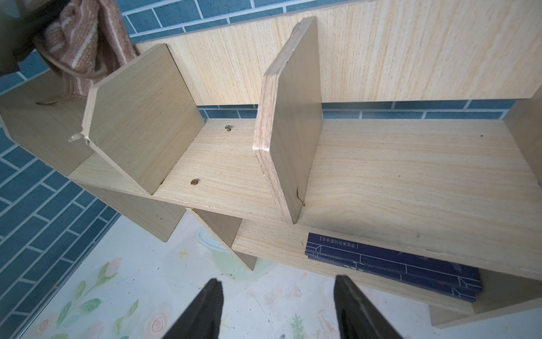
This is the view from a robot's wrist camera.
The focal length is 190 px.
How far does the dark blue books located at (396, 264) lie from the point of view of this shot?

23.1 centimetres

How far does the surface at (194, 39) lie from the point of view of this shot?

22.1 centimetres

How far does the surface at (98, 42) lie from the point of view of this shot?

22.1 centimetres

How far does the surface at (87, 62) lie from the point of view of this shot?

21.2 centimetres

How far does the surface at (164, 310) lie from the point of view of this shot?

40.2 centimetres

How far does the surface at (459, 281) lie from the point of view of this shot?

21.1 centimetres

